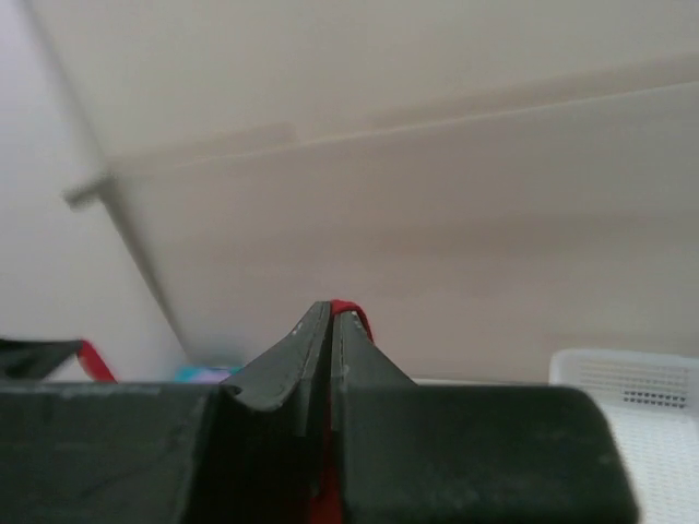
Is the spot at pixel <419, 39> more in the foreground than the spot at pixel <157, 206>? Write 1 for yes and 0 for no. 1
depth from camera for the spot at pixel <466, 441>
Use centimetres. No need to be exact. 3 cm
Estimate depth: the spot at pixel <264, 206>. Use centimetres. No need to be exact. 82 cm
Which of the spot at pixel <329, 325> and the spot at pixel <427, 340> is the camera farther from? the spot at pixel <427, 340>
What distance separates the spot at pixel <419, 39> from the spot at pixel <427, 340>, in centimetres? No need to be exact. 55 cm
